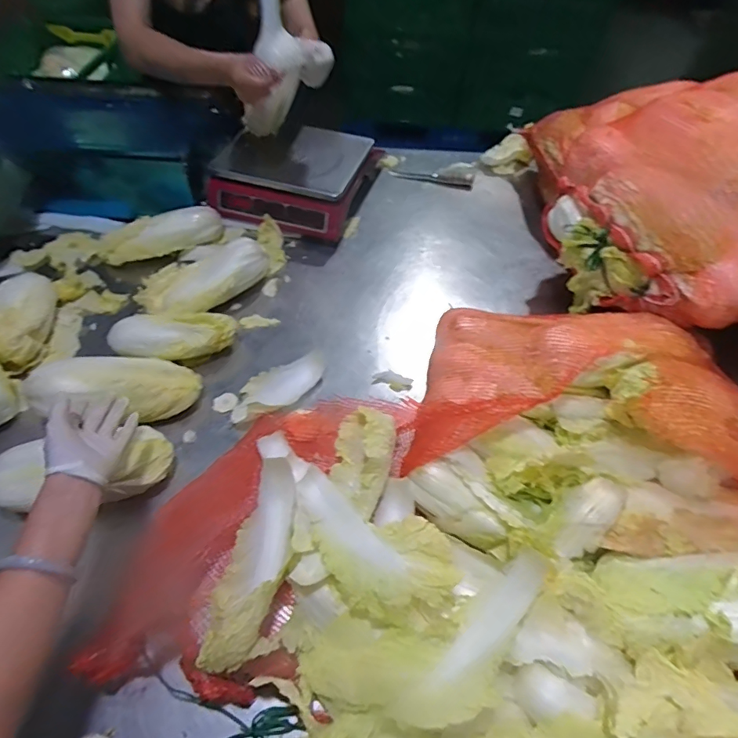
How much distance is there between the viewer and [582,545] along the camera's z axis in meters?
0.572

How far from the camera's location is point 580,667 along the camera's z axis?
19.25 inches

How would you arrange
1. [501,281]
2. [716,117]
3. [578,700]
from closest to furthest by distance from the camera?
[578,700], [716,117], [501,281]

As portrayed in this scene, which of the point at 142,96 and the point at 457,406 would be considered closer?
the point at 457,406

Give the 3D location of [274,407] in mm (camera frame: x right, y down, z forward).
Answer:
(-147, 60, 736)

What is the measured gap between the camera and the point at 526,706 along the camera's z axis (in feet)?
1.614

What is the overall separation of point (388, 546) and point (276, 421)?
26.7 cm

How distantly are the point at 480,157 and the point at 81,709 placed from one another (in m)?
1.254

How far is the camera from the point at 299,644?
0.538 m

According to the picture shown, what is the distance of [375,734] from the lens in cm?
48.4

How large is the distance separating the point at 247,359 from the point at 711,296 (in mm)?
692

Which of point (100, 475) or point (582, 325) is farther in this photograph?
point (582, 325)

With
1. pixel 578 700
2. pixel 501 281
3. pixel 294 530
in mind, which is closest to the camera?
pixel 578 700

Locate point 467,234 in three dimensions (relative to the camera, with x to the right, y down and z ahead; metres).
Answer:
(0.214, -0.293, 1.030)

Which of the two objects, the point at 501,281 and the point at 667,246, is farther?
the point at 501,281

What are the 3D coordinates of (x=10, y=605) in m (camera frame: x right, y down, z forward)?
(-0.332, 0.220, 0.438)

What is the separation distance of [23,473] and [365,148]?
2.764 ft

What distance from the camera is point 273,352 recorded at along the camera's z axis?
0.815 metres

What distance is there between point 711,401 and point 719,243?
0.219 m

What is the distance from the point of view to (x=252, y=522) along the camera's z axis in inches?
24.47

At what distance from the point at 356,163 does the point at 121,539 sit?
811mm

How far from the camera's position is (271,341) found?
83.9 centimetres

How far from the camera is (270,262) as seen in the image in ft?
3.040
